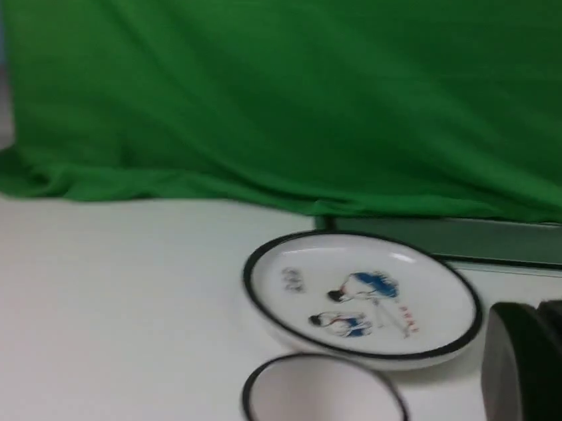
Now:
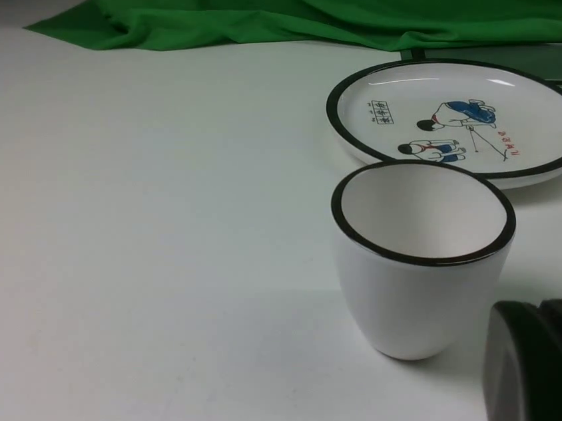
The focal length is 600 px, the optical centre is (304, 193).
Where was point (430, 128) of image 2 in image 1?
[339, 299]
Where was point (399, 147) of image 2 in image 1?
[310, 319]
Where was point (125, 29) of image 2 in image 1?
[46, 180]
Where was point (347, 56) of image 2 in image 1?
[263, 217]
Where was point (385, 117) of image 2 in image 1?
[297, 285]
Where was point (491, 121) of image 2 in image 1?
[394, 295]
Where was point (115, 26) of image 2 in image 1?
[36, 177]
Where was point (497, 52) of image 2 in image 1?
[400, 224]
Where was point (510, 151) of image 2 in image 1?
[411, 328]
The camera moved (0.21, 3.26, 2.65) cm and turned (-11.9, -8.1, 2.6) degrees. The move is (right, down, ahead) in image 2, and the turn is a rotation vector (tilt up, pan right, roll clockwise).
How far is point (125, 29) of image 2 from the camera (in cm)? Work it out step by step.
Match in image 1: (46, 180)
Lens distortion: small
Without the rotation = (46, 180) rotated by (11.9, 8.1, -2.6) degrees = (134, 66)
Parallax in y = 66 − 29 = 37 px
Pixels from centre = 66 − 193 = -127 px
Depth = (focal length × move down − pixels from centre × move ahead) / parallax = (600 × 3.26 − (-127) × 2.65) / 37 = (1956 − (-336.55)) / 37 = 2292.55 / 37 = 62.0 cm
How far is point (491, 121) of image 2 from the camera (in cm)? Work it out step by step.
Match in image 1: (394, 295)
Lens distortion: small
Without the rotation = (394, 295) rotated by (11.9, 8.1, -2.6) degrees = (484, 164)
Parallax in y = 164 − 121 = 43 px
Pixels from centre = 164 − 193 = -29 px
Depth = (focal length × move down − pixels from centre × move ahead) / parallax = (600 × 3.26 − (-29) × 2.65) / 43 = (1956 − (-76.85)) / 43 = 2032.85 / 43 = 47.3 cm
